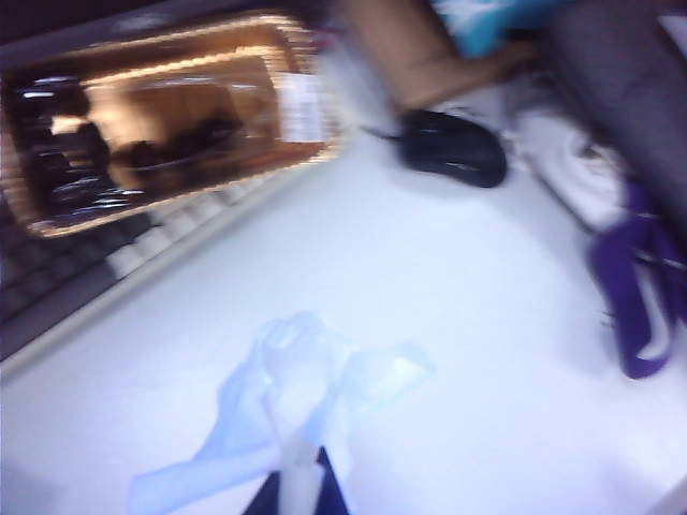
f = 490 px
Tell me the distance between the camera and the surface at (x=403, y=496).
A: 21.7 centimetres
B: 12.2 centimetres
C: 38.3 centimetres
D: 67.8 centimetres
C: 38.3 centimetres

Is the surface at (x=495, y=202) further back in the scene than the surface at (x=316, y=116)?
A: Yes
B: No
A: Yes

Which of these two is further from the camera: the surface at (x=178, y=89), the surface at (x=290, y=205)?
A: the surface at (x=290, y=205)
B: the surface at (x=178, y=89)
A: the surface at (x=290, y=205)

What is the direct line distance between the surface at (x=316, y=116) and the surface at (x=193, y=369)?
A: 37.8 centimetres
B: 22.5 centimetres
B: 22.5 centimetres

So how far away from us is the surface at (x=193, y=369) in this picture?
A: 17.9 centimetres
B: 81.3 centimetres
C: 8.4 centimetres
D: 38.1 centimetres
D: 38.1 centimetres

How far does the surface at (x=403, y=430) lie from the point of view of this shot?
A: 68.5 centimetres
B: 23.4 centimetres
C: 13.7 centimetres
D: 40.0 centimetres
D: 40.0 centimetres

